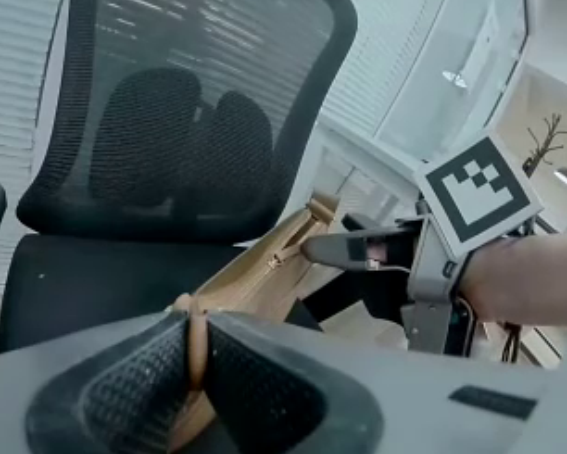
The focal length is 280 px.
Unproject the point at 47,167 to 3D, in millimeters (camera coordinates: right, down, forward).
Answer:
(-288, -65, 259)

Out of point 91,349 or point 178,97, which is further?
point 178,97

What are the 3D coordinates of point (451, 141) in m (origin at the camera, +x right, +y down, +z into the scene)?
(1.124, -0.508, 1.773)

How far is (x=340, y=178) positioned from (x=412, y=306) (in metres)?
1.028

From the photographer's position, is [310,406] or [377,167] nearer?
[310,406]

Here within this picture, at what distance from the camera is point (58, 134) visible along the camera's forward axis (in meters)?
0.248

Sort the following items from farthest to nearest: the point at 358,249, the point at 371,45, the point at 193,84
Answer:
1. the point at 371,45
2. the point at 193,84
3. the point at 358,249

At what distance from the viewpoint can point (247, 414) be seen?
93mm

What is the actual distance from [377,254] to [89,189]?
35.7 cm

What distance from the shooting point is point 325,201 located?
0.348m

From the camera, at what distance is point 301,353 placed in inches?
3.36

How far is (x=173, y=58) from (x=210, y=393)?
38.0cm

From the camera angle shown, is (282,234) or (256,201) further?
(256,201)

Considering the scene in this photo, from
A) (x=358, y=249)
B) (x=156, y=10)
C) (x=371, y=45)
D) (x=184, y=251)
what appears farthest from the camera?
(x=371, y=45)

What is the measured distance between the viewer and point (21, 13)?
0.753 feet

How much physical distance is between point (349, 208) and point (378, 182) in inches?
27.32

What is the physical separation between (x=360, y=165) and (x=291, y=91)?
318 millimetres

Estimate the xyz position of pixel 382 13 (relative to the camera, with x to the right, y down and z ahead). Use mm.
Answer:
(346, -623, 729)

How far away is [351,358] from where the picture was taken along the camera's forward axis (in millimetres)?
82

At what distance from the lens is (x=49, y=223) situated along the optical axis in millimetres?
314

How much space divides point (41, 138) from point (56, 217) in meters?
0.203

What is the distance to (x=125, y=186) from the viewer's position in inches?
14.11

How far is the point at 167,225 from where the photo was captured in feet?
1.501
